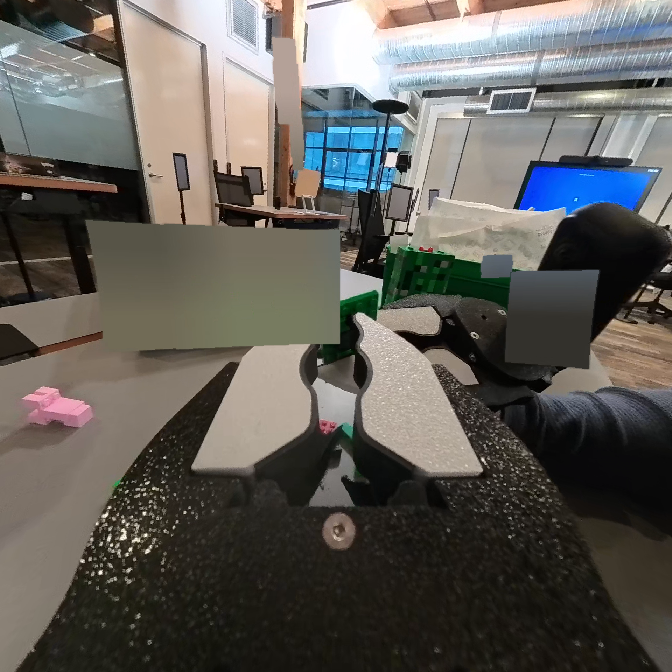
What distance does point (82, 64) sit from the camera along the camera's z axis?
263.7 cm

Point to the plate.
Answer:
(358, 309)

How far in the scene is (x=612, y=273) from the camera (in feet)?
0.439

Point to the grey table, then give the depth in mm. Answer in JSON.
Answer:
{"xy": [53, 483], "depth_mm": 185}

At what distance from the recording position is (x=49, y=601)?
135 millimetres

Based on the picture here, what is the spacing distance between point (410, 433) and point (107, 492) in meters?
0.216

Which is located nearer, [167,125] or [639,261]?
[639,261]

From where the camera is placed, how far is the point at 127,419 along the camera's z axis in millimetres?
241

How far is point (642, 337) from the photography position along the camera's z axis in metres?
2.868

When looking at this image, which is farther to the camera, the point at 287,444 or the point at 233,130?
the point at 233,130

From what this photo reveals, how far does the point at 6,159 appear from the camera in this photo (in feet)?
4.017

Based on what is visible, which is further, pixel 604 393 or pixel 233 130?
pixel 233 130

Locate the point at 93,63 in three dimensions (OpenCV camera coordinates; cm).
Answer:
(-232.0, -260.8, 269.8)

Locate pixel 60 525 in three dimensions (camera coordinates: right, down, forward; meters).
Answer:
(-0.160, 0.110, 0.164)

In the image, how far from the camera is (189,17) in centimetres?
315.3

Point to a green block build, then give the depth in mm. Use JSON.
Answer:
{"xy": [418, 272], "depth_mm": 351}

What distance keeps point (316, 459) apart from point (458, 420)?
0.568 ft

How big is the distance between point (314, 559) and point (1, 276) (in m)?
3.608

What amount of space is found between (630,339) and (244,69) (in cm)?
564.9

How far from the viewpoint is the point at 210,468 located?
0.063 meters
